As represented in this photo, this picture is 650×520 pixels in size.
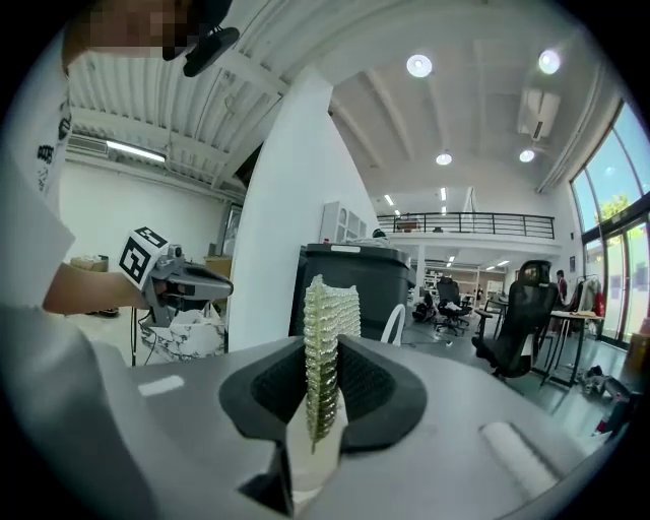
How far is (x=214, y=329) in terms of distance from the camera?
687 millimetres

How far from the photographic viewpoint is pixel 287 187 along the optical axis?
0.650m

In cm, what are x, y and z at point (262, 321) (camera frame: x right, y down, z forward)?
(-26.7, 27.7, 60.4)

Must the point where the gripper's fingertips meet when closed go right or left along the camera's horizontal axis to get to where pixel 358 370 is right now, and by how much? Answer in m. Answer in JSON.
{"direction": "right", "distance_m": 0.027}

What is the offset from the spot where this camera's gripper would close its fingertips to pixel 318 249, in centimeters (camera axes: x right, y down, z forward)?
(-2.1, -8.8, 57.2)

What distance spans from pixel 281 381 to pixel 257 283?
0.568m

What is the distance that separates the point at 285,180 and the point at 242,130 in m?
1.697

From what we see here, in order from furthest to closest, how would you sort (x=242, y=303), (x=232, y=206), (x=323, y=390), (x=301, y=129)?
(x=232, y=206) > (x=301, y=129) > (x=242, y=303) > (x=323, y=390)

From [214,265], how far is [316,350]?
1596mm

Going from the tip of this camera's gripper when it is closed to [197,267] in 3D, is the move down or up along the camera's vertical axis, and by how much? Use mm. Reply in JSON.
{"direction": "up", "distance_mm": 34}

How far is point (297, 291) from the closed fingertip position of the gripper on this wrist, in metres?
0.699

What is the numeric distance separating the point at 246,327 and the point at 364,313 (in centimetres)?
48.6

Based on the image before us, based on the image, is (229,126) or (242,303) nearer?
(242,303)

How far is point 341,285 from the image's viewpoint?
659 mm

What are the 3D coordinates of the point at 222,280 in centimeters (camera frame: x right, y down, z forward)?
(-18.6, 4.3, 24.8)

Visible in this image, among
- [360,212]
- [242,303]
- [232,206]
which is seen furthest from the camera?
[360,212]

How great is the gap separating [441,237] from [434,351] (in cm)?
416.5

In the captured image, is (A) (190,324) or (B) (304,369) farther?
(A) (190,324)

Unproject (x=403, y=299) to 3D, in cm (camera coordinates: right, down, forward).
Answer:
(33.0, 17.5, 58.7)

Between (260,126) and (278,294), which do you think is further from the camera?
(260,126)

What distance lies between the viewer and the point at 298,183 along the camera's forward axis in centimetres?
69.3

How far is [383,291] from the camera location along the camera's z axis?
0.586 m

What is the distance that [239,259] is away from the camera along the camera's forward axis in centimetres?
64.1

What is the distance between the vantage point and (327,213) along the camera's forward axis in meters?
2.018

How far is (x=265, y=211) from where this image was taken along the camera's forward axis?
0.581m

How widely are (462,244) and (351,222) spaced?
14.709 ft

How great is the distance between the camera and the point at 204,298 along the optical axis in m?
0.215
